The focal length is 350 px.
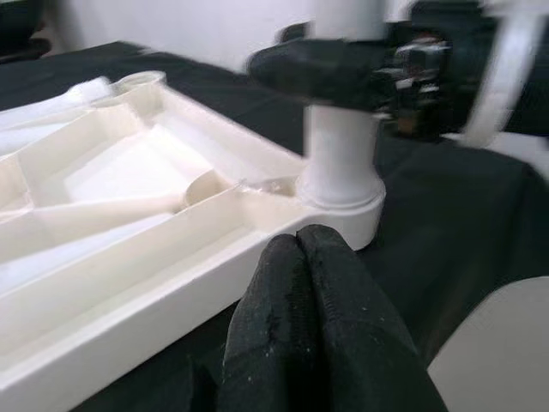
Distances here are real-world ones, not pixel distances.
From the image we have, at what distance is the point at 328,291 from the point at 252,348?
17 millimetres

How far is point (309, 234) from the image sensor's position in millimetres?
90

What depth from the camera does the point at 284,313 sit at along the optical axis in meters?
0.06

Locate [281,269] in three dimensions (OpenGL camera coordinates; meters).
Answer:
(0.001, -0.013, -0.072)

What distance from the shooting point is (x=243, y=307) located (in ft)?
0.23

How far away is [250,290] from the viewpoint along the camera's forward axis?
7.2 cm

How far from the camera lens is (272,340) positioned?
0.06 meters

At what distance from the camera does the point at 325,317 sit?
6.0cm

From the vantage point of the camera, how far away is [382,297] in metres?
0.06

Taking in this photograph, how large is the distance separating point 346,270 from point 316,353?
1.8 cm

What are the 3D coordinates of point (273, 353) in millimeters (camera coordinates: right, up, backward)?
(-1, -23, -55)

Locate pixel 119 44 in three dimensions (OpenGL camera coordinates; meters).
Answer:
(-0.378, 0.390, -0.835)

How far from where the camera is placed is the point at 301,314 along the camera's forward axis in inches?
2.43

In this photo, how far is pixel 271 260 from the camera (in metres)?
0.08

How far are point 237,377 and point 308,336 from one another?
0.043ft
